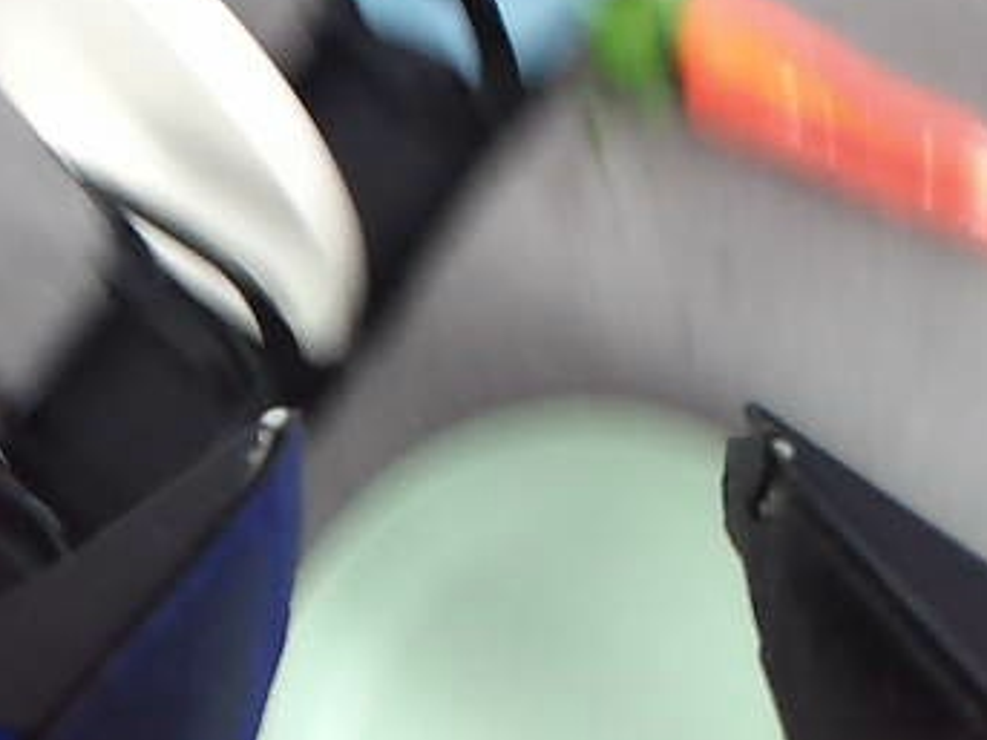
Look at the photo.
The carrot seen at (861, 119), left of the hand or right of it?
Confirmed: right.

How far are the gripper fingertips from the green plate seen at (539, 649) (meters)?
That's about 0.31 m.

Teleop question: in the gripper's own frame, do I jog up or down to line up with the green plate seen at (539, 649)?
Move the gripper down.

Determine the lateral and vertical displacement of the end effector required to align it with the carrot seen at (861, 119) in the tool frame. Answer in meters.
Move the gripper 0.12 m right and 0.07 m down.

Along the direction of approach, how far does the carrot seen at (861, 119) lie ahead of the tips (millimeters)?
Estimated 340 mm.

